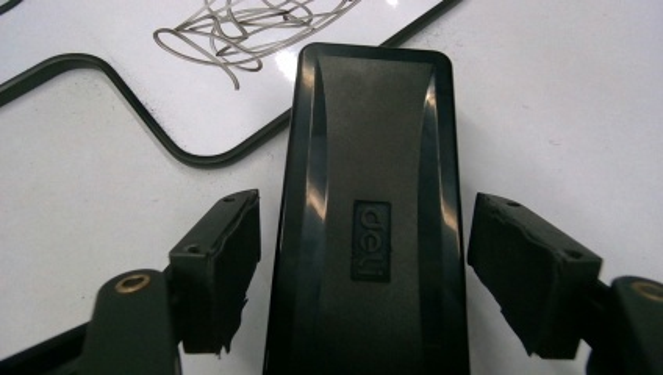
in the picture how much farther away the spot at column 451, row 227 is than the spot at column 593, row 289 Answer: The camera's distance to the spot at column 451, row 227 is greater than its distance to the spot at column 593, row 289 by 0.029 metres.
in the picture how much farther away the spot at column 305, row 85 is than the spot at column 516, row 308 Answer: The camera's distance to the spot at column 305, row 85 is greater than its distance to the spot at column 516, row 308 by 0.026 metres.
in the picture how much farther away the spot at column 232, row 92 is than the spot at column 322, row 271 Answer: The camera's distance to the spot at column 232, row 92 is greater than its distance to the spot at column 322, row 271 by 0.048 metres.
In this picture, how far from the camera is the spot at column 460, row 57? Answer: The spot at column 460, row 57 is at a depth of 0.145 metres.
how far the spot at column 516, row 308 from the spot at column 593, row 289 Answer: Between the spot at column 516, row 308 and the spot at column 593, row 289, the distance is 0.016 metres.
